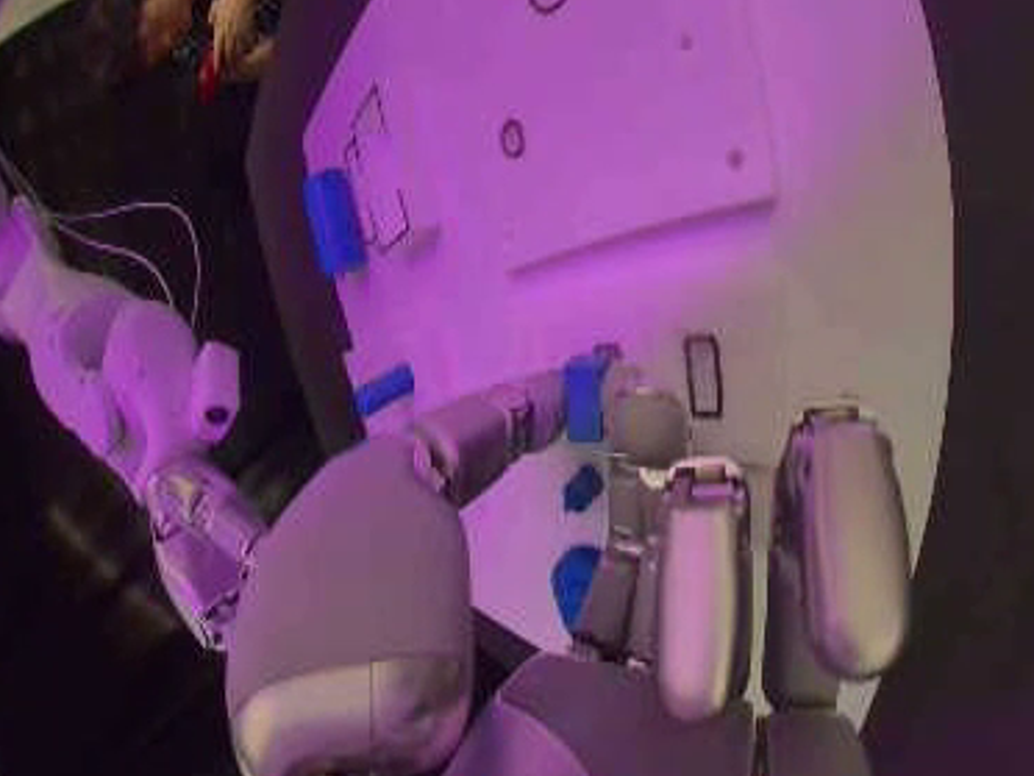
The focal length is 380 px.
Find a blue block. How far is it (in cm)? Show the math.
Pixel: (326, 196)
Edge pixels: (322, 171), (346, 271)
Apparent size = sqrt((346 - 322)^2 + (271 - 171)^2) = 103 px
Physical size: about 6.2 cm
Distance = focal length * physical size / apparent size = 380 * 6.2 / 103 = 22.9 cm
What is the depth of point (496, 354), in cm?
18.1
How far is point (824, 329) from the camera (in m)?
0.09
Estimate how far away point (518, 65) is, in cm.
11.5
